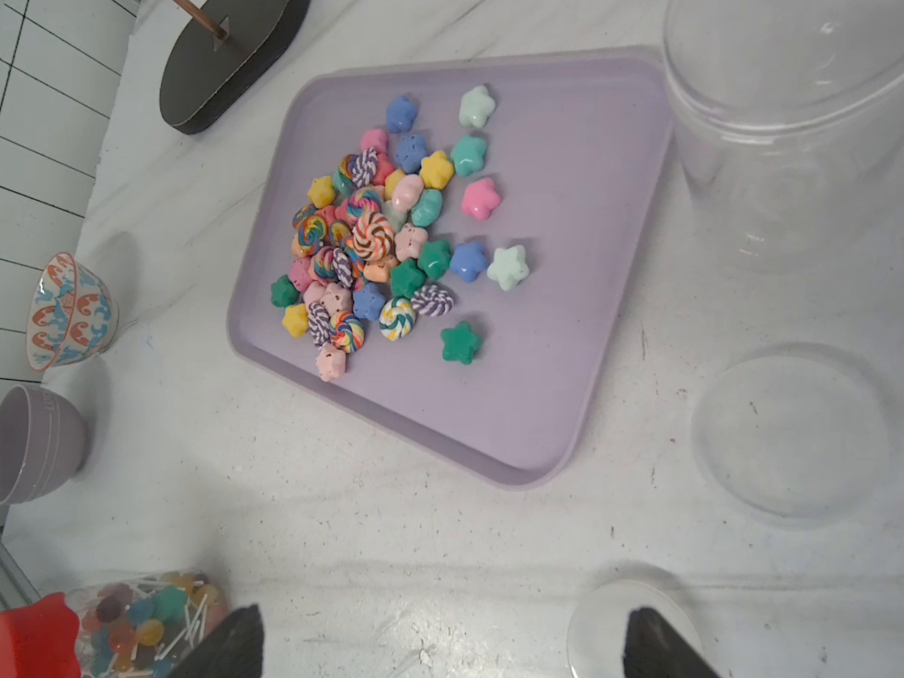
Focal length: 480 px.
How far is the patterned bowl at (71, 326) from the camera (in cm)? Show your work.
Physical size: about 11.0 cm
Edge pixels: (72, 256), (72, 362)
Size in the image = 362 - 256 = 106 px
Distance = focal length * physical size / size in the image = 480 * 11.0 / 106 = 49.8 cm
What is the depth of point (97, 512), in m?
0.499
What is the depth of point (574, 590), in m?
0.237
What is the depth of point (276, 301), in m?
0.373
